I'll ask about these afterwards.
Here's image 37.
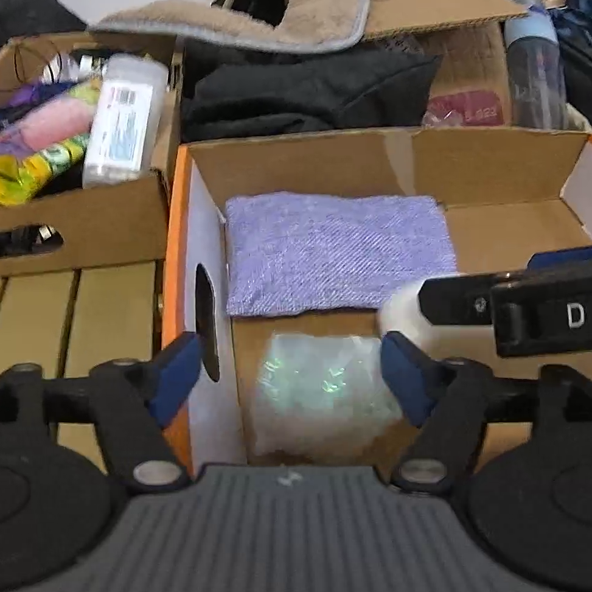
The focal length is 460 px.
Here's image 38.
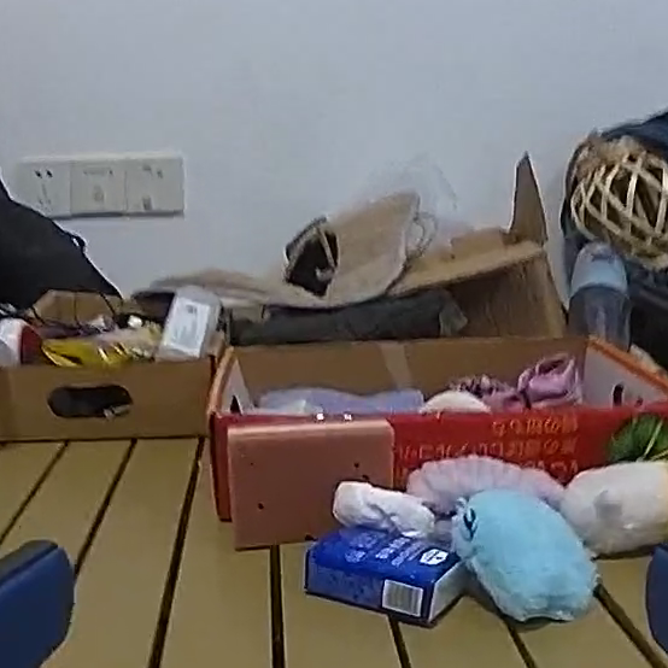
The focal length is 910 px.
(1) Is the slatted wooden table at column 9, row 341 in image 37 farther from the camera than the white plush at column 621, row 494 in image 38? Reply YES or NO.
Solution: NO
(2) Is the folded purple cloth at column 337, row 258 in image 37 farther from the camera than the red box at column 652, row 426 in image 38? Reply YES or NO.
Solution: NO
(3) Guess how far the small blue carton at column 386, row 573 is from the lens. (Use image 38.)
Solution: 43.5 cm
